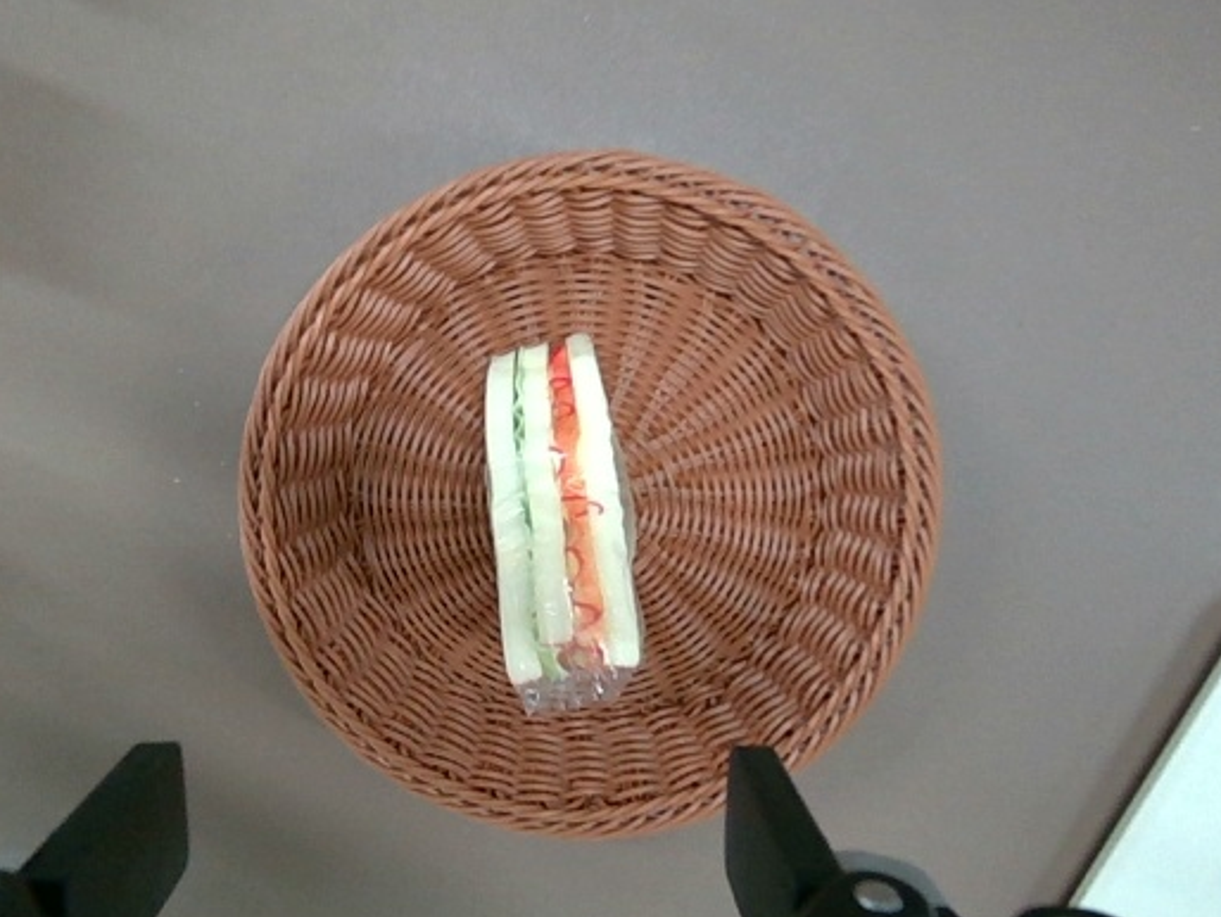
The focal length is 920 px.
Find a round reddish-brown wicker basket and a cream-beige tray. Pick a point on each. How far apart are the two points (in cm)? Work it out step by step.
Round reddish-brown wicker basket: at (359, 592), depth ≈ 43.3 cm
Cream-beige tray: at (1215, 832), depth ≈ 46.0 cm
Gap across the image ≈ 44.1 cm
Depth gap = 46.0 − 43.3 = 2.7 cm
Total distance = √(gap across the image² + depth gap²) = √(44.1² + 2.7²) = 44.2 cm
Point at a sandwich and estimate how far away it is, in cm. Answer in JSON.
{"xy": [566, 511], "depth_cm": 34.6}
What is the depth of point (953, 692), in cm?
45.4
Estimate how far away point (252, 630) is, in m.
0.454
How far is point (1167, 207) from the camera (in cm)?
41.7
